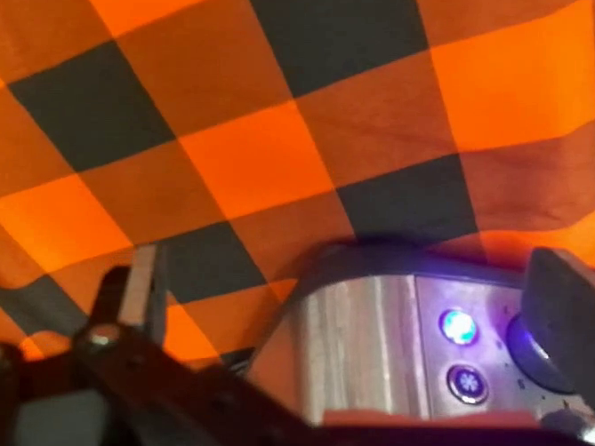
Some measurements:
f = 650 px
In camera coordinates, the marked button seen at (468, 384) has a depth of 19 centimetres.
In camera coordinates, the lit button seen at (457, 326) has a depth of 20 centimetres.
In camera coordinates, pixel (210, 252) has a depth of 24 centimetres.
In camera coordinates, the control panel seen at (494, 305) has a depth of 21 centimetres.
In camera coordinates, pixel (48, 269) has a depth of 24 centimetres.
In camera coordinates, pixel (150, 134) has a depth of 20 centimetres.
